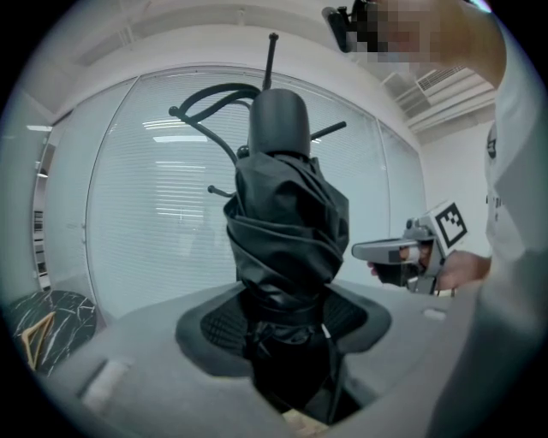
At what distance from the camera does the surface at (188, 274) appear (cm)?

55.1

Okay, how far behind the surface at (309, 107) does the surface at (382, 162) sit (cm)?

17.8

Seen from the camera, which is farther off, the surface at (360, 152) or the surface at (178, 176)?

surface at (360, 152)

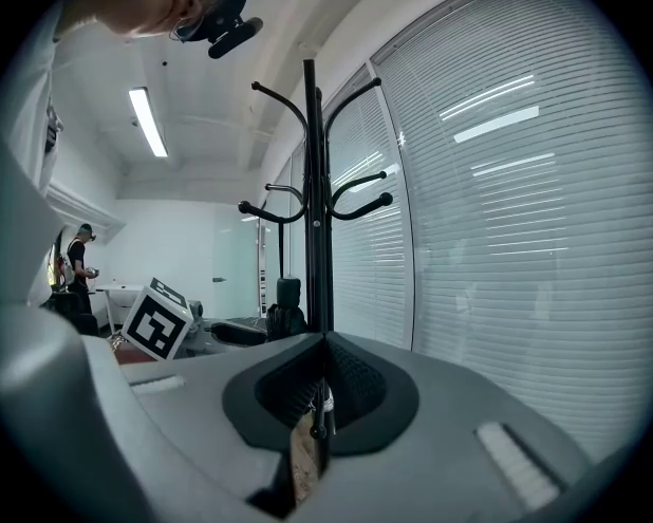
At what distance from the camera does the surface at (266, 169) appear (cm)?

256.3

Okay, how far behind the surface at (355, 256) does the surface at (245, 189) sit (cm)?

236.3

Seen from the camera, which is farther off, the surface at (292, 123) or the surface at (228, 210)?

surface at (228, 210)

